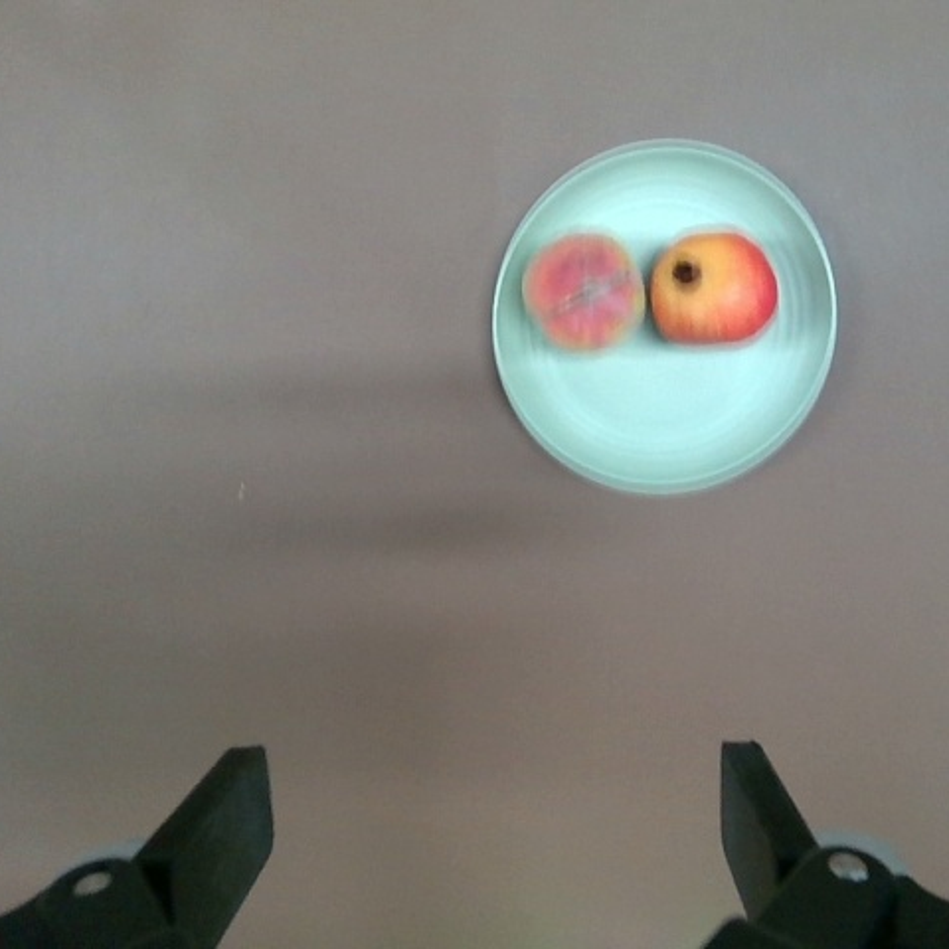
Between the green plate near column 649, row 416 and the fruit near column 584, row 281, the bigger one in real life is the green plate.
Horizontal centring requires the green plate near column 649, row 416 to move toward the left.
